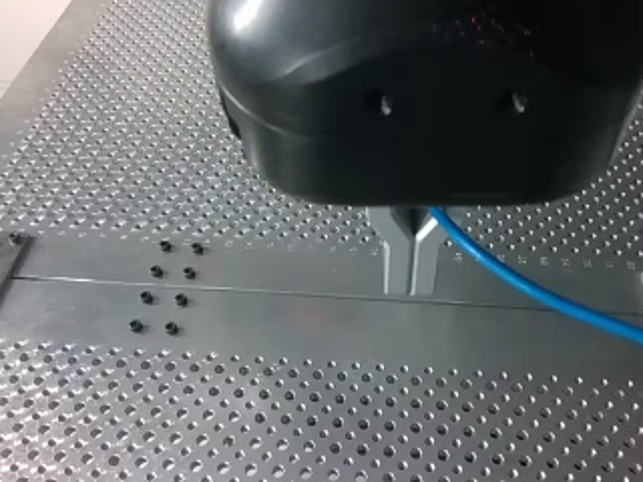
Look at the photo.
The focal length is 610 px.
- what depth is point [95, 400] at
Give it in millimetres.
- ~488 millimetres
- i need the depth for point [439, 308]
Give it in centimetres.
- ~53.1 centimetres
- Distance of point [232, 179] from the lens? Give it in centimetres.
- ~65.2 centimetres
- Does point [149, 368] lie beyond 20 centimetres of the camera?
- yep
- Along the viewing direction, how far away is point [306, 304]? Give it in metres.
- ~0.541 metres
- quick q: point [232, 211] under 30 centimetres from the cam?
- nope
